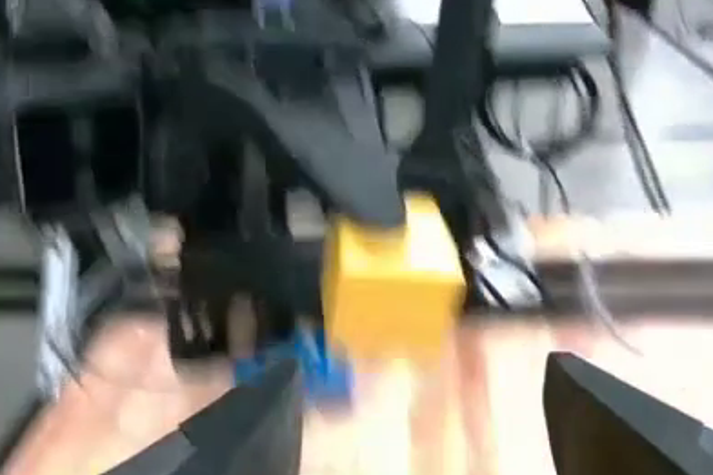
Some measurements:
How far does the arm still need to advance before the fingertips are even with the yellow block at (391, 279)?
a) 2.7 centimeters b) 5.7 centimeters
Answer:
a
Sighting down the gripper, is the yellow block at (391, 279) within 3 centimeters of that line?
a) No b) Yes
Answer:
b
